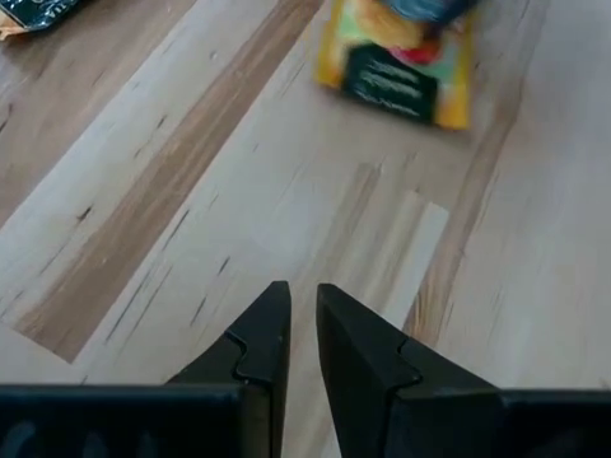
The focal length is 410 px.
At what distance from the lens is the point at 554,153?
18.3cm

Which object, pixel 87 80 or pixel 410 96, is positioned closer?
pixel 87 80

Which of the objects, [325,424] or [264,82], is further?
[264,82]

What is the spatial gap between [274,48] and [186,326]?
0.11 meters

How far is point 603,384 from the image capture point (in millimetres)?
153

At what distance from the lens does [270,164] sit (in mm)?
150

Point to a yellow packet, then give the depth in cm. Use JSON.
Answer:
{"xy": [397, 57], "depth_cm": 17.4}

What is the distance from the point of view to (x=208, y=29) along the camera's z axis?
16.2 cm

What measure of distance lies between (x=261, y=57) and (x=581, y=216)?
0.14m

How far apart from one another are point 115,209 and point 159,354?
0.163 ft

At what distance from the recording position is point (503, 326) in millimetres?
151

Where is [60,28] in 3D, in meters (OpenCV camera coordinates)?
(-0.092, -0.076, 0.148)

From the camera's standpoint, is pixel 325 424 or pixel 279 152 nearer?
pixel 325 424

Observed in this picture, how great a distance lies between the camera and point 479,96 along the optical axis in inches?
7.22

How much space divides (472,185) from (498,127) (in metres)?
0.03

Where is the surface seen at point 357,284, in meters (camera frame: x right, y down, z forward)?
(0.017, 0.019, 0.144)

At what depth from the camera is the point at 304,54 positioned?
0.17m

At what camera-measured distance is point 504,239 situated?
16.3 cm
